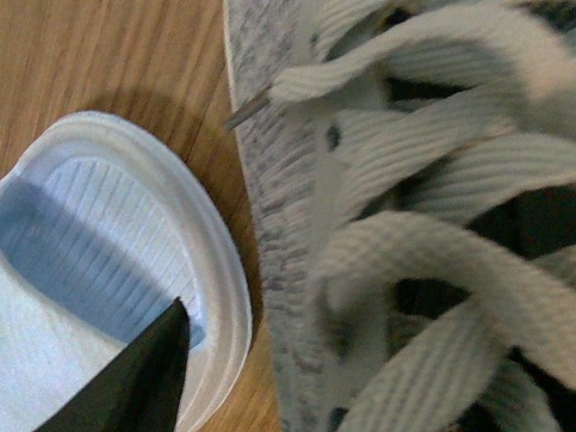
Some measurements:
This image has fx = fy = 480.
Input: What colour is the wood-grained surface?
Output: The wood-grained surface is brown.
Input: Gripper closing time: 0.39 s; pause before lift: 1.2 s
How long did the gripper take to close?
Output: The gripper took 0.39 s to close.
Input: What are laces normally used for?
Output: Laces are normally used to fasten a shoe snugly onto a foot.
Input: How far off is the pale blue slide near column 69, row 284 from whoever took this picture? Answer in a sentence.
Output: From the lens, the pale blue slide near column 69, row 284 is about 15 cm away.
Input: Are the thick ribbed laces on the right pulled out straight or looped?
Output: Looped and overlapping
